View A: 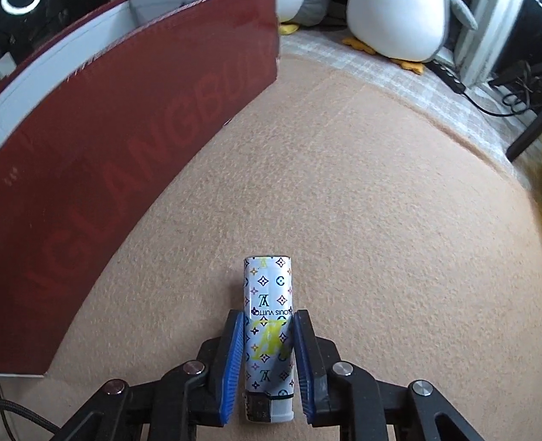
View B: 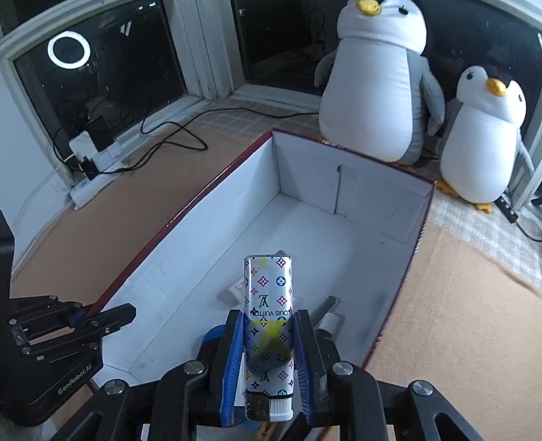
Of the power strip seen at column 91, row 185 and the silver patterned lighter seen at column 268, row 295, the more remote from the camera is the power strip.
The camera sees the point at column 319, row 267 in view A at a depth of 14 cm.
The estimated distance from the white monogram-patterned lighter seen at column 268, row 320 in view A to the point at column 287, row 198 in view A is 8 cm.
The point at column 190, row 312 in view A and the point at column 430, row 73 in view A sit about 37 cm from each other.
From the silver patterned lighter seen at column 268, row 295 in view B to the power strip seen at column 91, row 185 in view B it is 47 cm.
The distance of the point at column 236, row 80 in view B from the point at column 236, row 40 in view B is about 11 cm.
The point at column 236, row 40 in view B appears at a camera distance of 54 cm.
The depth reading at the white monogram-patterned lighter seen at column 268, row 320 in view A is 11 cm.
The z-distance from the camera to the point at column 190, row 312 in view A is 13 cm.
